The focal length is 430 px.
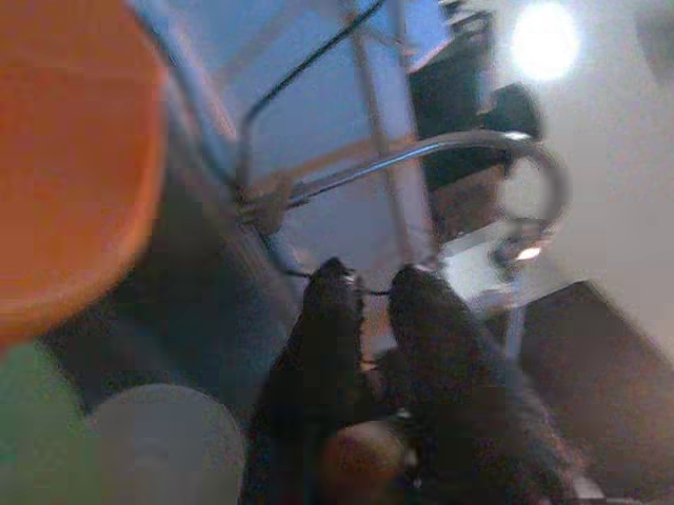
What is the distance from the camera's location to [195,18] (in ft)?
1.262

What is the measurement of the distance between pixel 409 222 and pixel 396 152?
0.182 m

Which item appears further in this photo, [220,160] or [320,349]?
[220,160]

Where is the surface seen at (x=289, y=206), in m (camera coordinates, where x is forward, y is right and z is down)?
(0.463, -0.054, -0.052)

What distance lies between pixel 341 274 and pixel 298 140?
0.437m

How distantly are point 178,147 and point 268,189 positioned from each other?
130mm

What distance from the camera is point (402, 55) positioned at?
1.347 ft

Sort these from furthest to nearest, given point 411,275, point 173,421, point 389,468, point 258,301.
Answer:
point 258,301 > point 173,421 > point 411,275 > point 389,468

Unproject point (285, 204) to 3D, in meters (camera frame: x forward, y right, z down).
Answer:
(0.459, -0.057, -0.054)

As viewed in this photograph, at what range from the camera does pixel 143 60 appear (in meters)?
0.161

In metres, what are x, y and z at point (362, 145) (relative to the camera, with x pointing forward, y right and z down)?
(0.514, 0.029, -0.132)

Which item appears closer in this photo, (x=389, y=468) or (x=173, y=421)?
(x=389, y=468)

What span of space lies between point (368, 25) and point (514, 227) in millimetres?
235

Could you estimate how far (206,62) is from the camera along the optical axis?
414 mm

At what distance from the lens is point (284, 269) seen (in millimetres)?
580

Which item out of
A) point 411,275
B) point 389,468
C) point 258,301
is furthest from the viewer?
point 258,301

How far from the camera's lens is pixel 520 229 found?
1.287ft

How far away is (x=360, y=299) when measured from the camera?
83mm

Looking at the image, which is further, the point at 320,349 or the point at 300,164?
the point at 300,164

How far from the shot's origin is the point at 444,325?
0.071 metres

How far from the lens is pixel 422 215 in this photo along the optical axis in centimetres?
61.9

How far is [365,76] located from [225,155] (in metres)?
0.173
